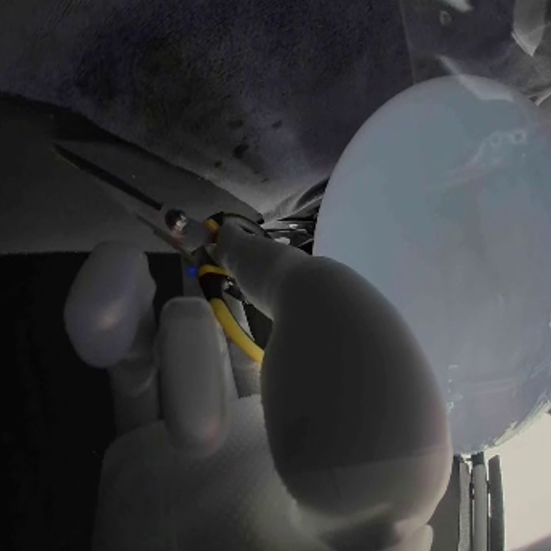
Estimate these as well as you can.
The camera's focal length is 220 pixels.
Query: Distance of point <178, 128> from the lens? Round it. Spell it out.
Result: Nine centimetres.
Query: Please report the distance between the lens and point <96, 223>. Round it. Spell it out.
Result: Thirteen centimetres.
Query: How far is point <279, 229> from where the picture was taken? Round it. Spell it out.
Result: Thirty-one centimetres.
Query: I need the actual distance from point <96, 223> to point <196, 196>, not the on-screen one. Round it. Spell it out.
Result: Eight centimetres.
Query: is point <375, 74> closer than 7 centimetres to the camera
(Y/N)
Result: N.
Query: When you look at this photo, can you tell me which of the two, point <196, 196> or point <112, 128>, is positioned farther away from the camera that took it?
Result: Point <196, 196>.
Query: From the camera, how far is point <308, 167>? Round it. Spell it out.
Result: Seventeen centimetres.
